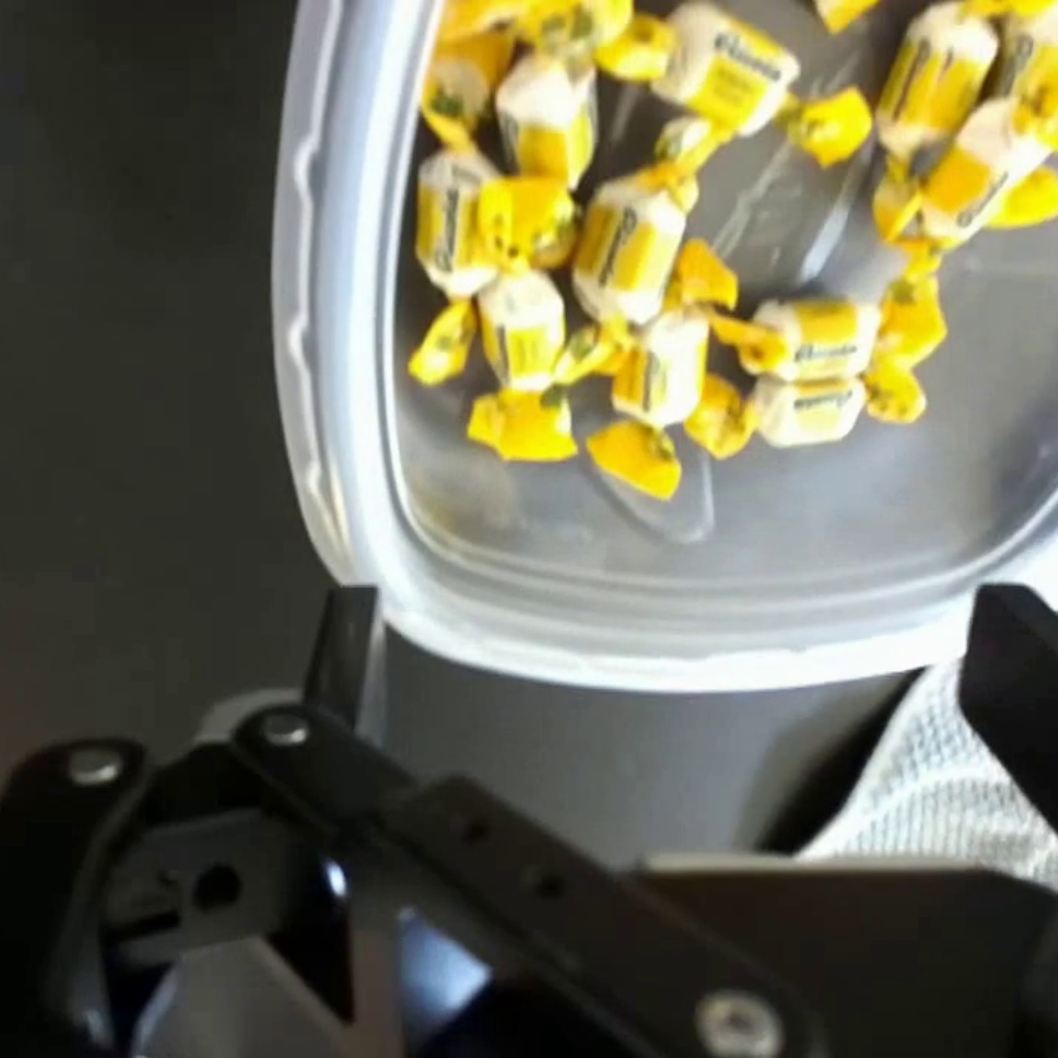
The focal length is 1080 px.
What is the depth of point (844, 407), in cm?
22.9
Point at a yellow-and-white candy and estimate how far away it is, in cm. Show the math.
Pixel: (547, 93)
Edge pixels: (498, 120), (595, 120)
Apparent size = 595 - 498 = 97 px
Physical size ≈ 1.6 cm
Depth = focal length × physical size / apparent size = 1080 × 1.6 / 97 = 17.8 cm
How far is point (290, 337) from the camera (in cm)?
15.0
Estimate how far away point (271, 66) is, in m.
0.177
